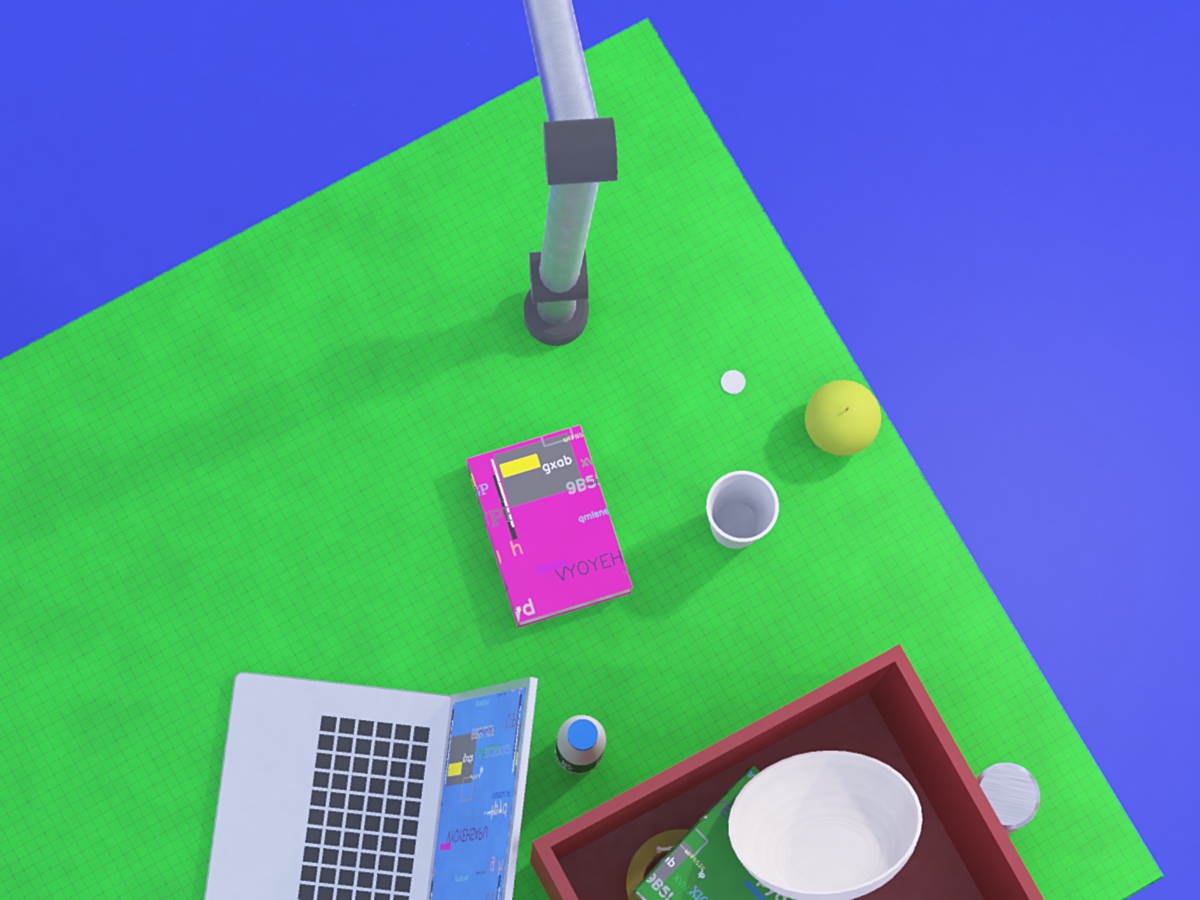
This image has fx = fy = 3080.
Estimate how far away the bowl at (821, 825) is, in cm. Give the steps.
Actual span ≈ 18.1 cm
Endpoints: (729, 825), (920, 825)
Span in the image = 920 - 729 = 191 px
Depth = focal length * actual span / span in the image = 3080 * 18.1 / 191 = 291.9 cm
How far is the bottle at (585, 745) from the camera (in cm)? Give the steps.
Actual span ≈ 4.7 cm
Endpoints: (557, 739), (603, 750)
Span in the image = sqrt((603 - 557)^2 + (750 - 739)^2) = 47 px
Depth = focal length * actual span / span in the image = 3080 * 4.7 / 47 = 308.0 cm
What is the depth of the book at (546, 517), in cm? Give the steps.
Actual span ≈ 18.2 cm
Endpoints: (523, 442), (575, 609)
Span in the image = sqrt((575 - 523)^2 + (609 - 442)^2) = 175 px
Depth = focal length * actual span / span in the image = 3080 * 18.2 / 175 = 320.3 cm
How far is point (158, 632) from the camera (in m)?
3.16
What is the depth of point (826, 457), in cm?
322.2
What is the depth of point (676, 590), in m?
3.19
